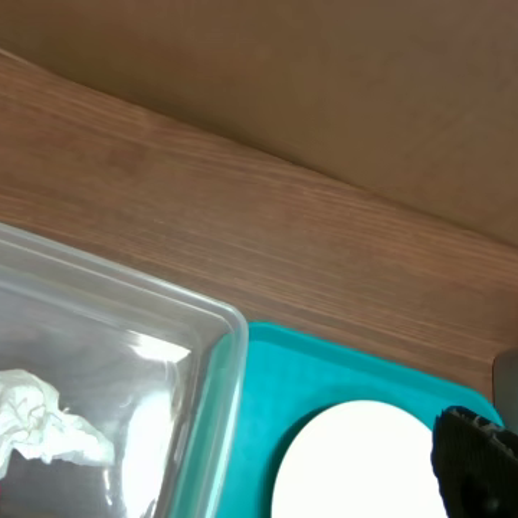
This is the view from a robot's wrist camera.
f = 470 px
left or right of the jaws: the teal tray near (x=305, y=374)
right
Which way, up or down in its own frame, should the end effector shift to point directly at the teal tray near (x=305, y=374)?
In the gripper frame, pointing straight at the teal tray near (x=305, y=374) requires the gripper to move down.
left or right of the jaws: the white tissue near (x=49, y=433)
left
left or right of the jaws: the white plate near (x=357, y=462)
right
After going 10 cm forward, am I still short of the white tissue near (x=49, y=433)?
Yes
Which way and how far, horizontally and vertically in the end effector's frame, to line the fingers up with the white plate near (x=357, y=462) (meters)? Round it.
Aligning the claw with the white plate near (x=357, y=462) in the gripper's own frame takes 0.13 m right and 0.27 m down.
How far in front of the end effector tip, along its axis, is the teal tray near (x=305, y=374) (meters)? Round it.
Roughly 0.27 m ahead of the tips.
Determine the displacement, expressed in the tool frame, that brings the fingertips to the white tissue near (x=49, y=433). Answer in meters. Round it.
It's 0.11 m left, 0.18 m down and 0.16 m forward.
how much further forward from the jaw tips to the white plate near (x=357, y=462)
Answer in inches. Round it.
9 in or so.
